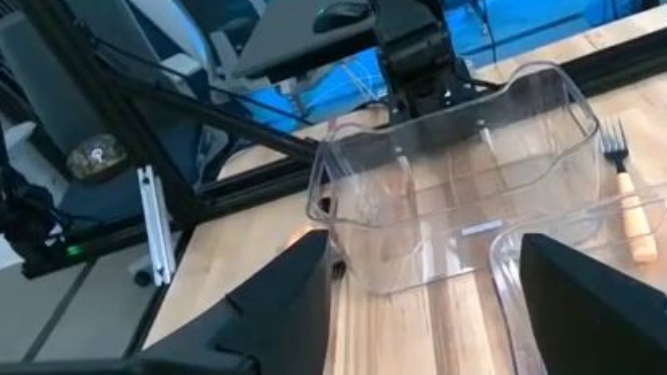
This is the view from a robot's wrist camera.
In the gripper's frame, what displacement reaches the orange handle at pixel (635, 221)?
right: 7.9 in / down: 5.9 in / forward: 12.1 in
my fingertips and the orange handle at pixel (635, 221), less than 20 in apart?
yes
